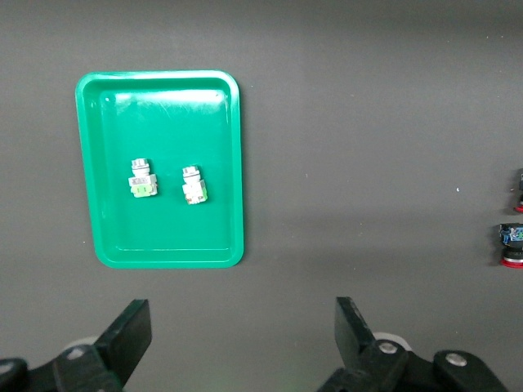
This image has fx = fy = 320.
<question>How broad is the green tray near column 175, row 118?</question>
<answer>26.2 centimeters</answer>
